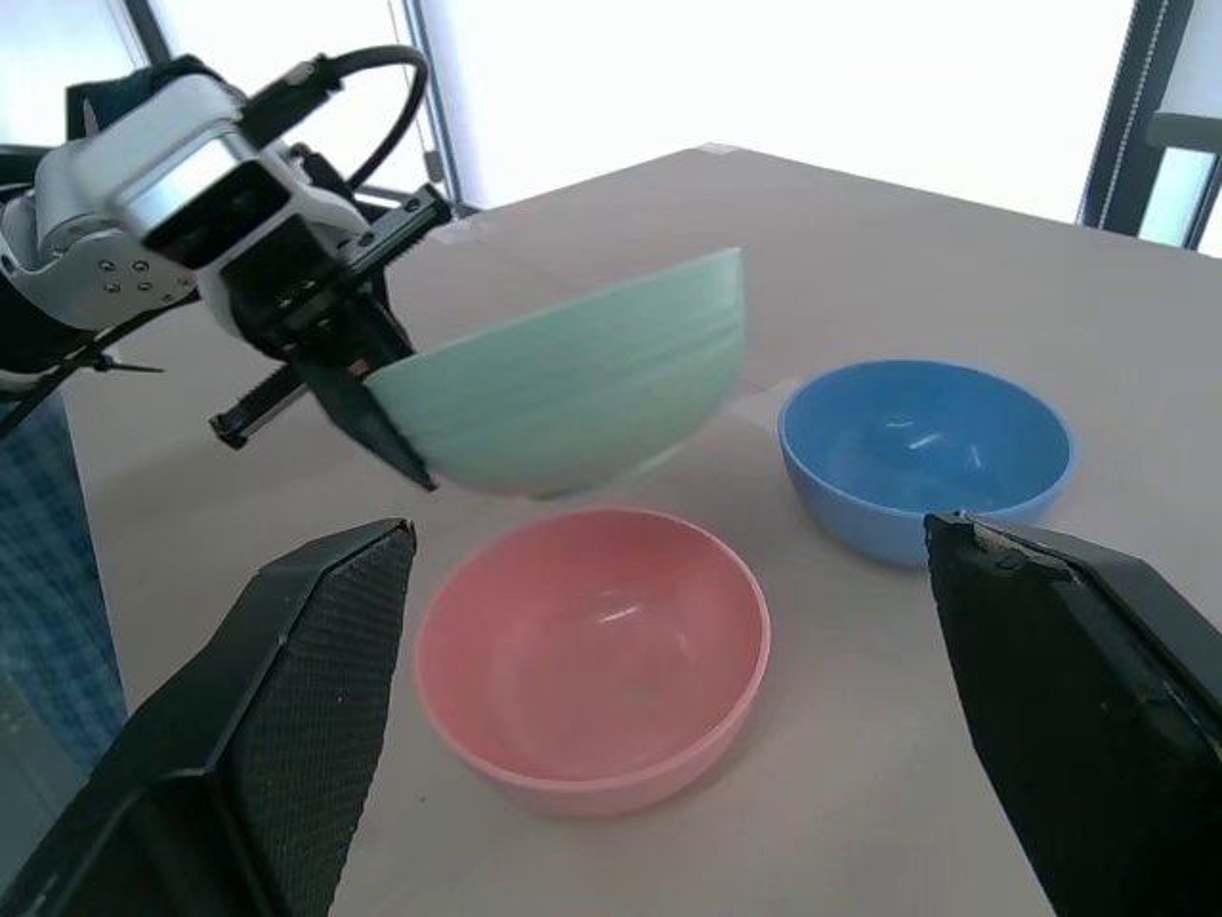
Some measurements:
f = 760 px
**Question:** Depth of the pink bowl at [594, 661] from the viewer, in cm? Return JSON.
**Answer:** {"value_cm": 31.3}

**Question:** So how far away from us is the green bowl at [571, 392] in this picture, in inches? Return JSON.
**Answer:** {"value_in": 9.1}

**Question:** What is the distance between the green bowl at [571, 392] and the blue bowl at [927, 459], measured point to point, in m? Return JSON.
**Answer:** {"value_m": 0.247}

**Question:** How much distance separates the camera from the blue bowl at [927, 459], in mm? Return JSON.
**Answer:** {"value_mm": 397}

